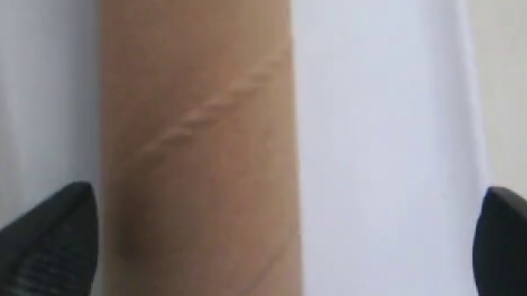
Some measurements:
Q1. Say how far the tool tip is from the brown cardboard tube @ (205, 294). Use centimetres.
A1. 2.9 centimeters.

